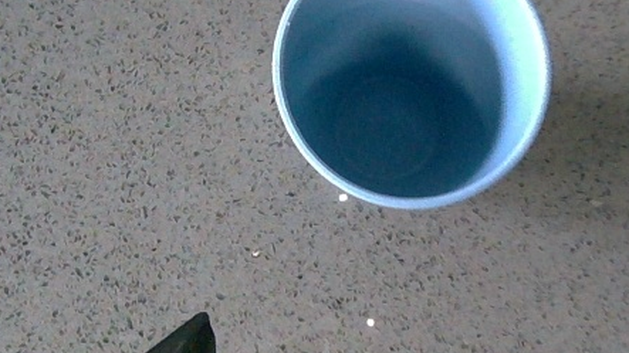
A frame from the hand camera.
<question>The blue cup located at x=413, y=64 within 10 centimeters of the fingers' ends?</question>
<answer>nope</answer>
